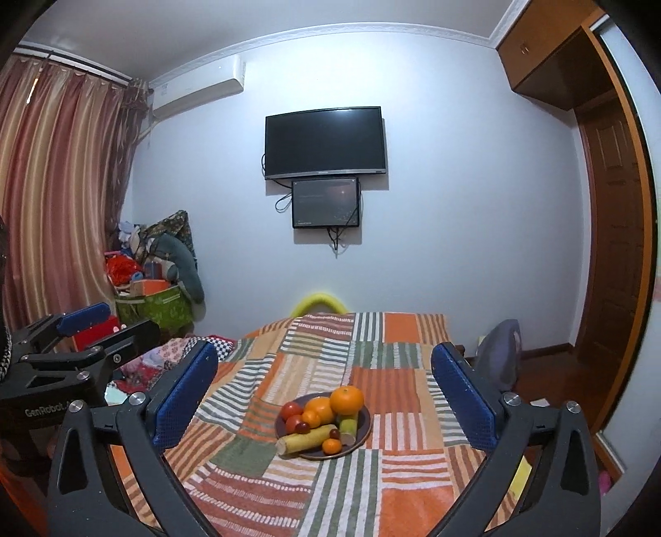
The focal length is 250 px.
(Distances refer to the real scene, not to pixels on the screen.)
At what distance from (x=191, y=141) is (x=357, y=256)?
1.502m

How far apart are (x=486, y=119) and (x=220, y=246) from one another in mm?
2045

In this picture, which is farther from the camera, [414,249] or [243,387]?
[414,249]

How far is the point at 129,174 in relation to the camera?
1.623m

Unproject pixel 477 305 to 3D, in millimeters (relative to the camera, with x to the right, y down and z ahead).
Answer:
(1015, 203, 1454)

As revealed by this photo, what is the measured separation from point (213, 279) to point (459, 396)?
6.033 ft

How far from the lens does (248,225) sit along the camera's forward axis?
5.270 ft

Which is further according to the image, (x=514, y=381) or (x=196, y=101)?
(x=196, y=101)

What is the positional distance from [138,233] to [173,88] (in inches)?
47.33

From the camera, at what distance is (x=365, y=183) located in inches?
56.79

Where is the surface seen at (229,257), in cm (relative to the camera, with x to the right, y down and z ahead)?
(-64.7, -11.1, 166.9)

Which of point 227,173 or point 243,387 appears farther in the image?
point 227,173

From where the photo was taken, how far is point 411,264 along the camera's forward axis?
1.484m

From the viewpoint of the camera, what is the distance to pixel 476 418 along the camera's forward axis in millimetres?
71

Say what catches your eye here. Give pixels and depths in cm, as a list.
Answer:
- dark plate (364, 428): 42.4 cm

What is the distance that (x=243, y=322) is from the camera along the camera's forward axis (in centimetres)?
173.7

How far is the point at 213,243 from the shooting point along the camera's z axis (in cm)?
166.9

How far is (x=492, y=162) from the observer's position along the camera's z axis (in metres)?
1.270
